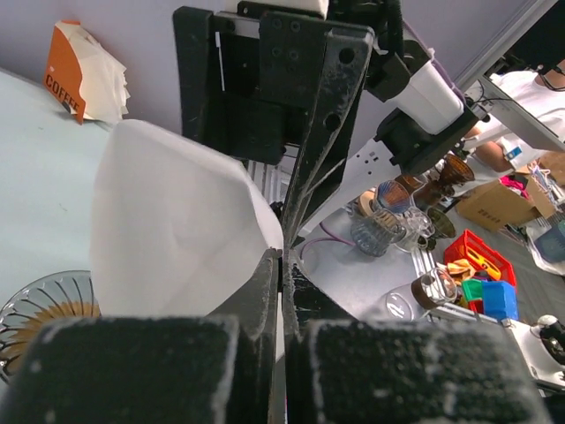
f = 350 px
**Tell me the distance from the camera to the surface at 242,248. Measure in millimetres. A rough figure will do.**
Roughly 159 mm

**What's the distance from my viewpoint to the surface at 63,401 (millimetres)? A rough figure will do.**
Roughly 30 mm

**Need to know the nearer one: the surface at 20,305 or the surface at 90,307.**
The surface at 20,305

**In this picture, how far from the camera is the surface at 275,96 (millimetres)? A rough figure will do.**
Roughly 206 mm

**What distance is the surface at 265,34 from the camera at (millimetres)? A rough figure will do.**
Roughly 183 mm

